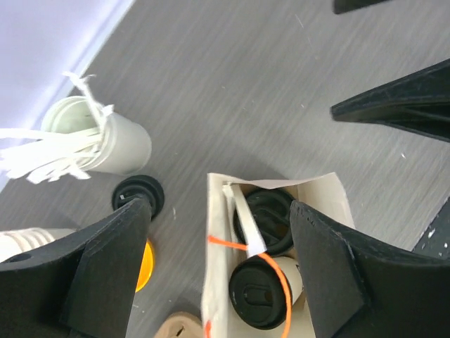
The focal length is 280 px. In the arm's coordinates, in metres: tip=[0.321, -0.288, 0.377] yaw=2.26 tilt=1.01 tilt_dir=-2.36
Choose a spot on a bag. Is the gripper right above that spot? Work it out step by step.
Bag: pixel (324, 193)
Going straight down, the gripper lands at: (248, 205)
Gap right in the picture ≈ 0.083 m
Gap up in the picture ≈ 0.011 m
Picture right, in the arm's axes = (cos(yaw), sin(yaw)) = (cos(2.26), sin(2.26)) = (-0.636, 0.772)
Picture up, in the arm's axes = (-sin(yaw), cos(yaw)) = (-0.772, -0.636)
Move = gap right × picture right + gap up × picture up = 0.083 × (-0.636, 0.772) + 0.011 × (-0.772, -0.636) = (-0.061, 0.057) m
Goal = tip + move = (0.321, -0.288) + (-0.061, 0.057) = (0.260, -0.231) m
Length of the move = √((-0.061)² + 0.057²) = 0.083 m
Lined up (within 0.02 m)? 0.083 ≥ 0.02, so no
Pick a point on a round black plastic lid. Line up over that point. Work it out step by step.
Round black plastic lid: pixel (269, 205)
Going straight down, the gripper lands at: (248, 205)
Gap right in the picture ≈ 0.033 m
Gap up in the picture ≈ -0.001 m
Picture right, in the arm's axes = (cos(yaw), sin(yaw)) = (cos(2.26), sin(2.26)) = (-0.636, 0.772)
Picture up, in the arm's axes = (-sin(yaw), cos(yaw)) = (-0.772, -0.636)
Move = gap right × picture right + gap up × picture up = 0.033 × (-0.636, 0.772) + (-0.001) × (-0.772, -0.636) = (-0.020, 0.026) m
Goal = tip + move = (0.321, -0.288) + (-0.020, 0.026) = (0.301, -0.262) m
Length of the move = √((-0.020)² + 0.026²) = 0.033 m
Lined up before the move (within 0.02 m)? 0.033 ≥ 0.02, so no
